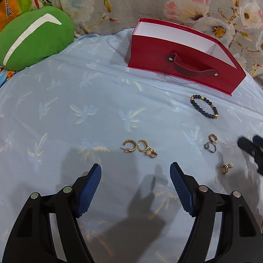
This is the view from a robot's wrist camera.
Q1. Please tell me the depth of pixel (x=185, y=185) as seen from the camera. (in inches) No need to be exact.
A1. 3 in.

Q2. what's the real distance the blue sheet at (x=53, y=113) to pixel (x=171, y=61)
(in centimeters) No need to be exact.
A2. 27 cm.

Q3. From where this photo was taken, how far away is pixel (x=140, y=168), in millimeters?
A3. 145 mm.

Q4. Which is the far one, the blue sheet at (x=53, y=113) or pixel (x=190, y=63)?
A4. Pixel (x=190, y=63).

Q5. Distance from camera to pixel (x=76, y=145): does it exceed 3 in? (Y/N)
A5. Y.

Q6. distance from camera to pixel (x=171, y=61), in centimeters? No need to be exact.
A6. 25 cm.

